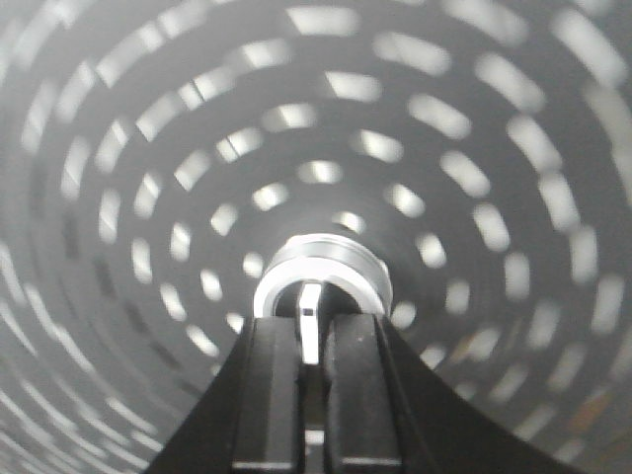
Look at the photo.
[request] Using depth, how far is the spot at (496, 23) from the spot at (483, 368), in millimetres?
[reply] roughly 94 millimetres
[request] camera to the spot at (496, 23) distance pls
In millimetres, please.
[reply] roughly 106 millimetres
[request] closer to camera: the spot at (369, 90) or the spot at (483, 368)?
[reply] the spot at (369, 90)
[request] Give the depth of the spot at (178, 368) relative to the camera. In millimetres, please.
[reply] roughly 161 millimetres
[request] What is the distance between the spot at (530, 454) and the spot at (42, 434), measured point to point, in millimetres?
[reply] roughly 187 millimetres
[request] Along the viewing direction, how far away is the spot at (157, 252), in millimetres?
[reply] roughly 142 millimetres
